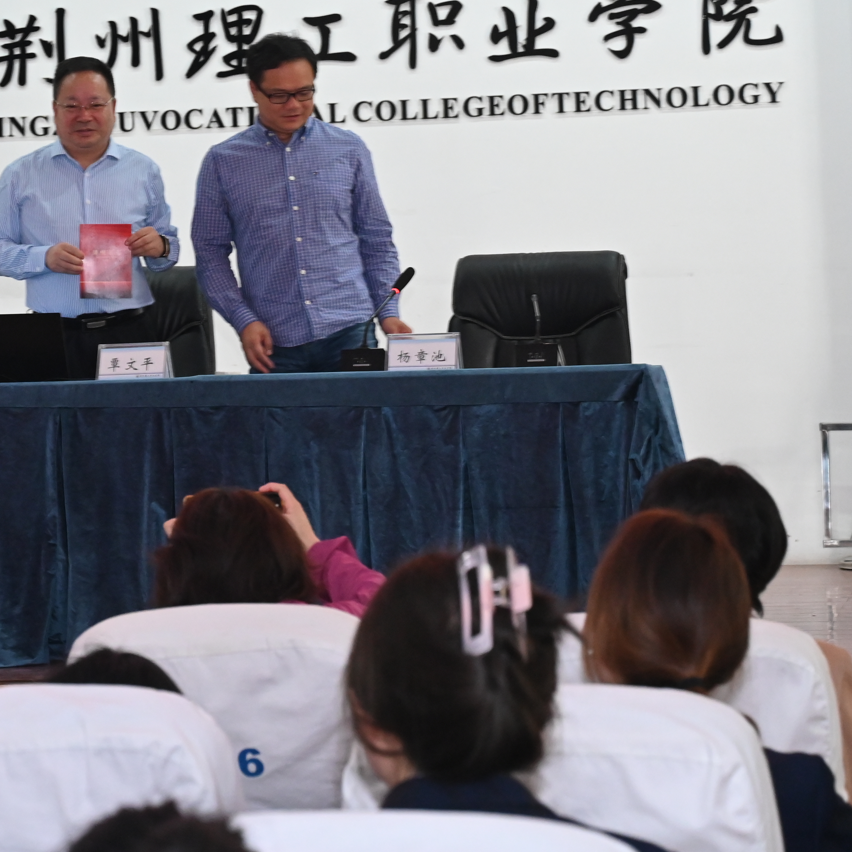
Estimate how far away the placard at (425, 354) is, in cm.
945.9
